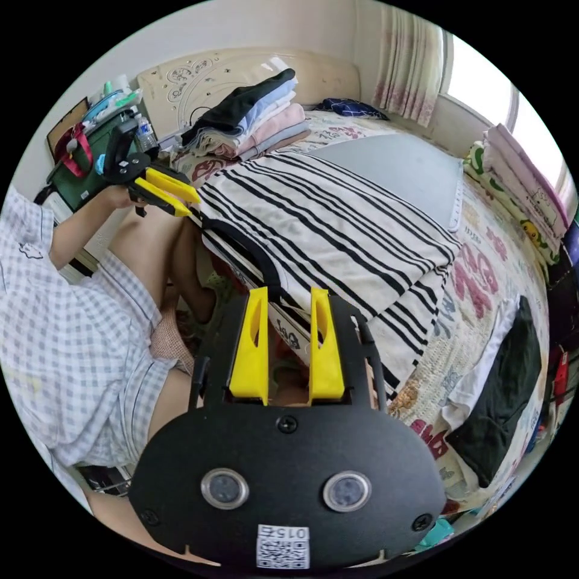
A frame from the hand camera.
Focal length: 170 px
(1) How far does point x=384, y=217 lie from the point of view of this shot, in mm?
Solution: Point x=384, y=217 sits about 378 mm away.
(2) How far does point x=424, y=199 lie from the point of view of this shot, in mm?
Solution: Point x=424, y=199 sits about 421 mm away.
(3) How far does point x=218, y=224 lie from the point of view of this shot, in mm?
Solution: Point x=218, y=224 sits about 371 mm away.
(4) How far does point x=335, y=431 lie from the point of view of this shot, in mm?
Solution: Point x=335, y=431 sits about 42 mm away.
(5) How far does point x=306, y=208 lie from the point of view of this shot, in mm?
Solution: Point x=306, y=208 sits about 392 mm away.
